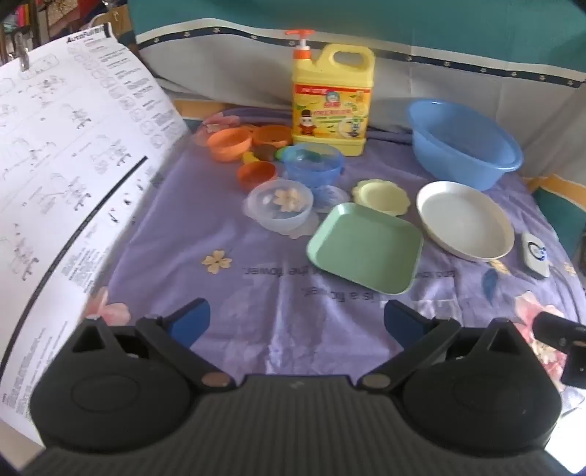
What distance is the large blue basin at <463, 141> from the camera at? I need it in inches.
21.8 inches.

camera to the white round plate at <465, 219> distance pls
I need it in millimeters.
404 millimeters.

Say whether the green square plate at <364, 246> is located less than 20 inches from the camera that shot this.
Yes.

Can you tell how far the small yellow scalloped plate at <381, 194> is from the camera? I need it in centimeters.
44.6 centimeters.

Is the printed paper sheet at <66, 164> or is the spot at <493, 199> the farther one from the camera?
The spot at <493, 199>.

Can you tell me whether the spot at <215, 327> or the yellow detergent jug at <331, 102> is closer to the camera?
The spot at <215, 327>.

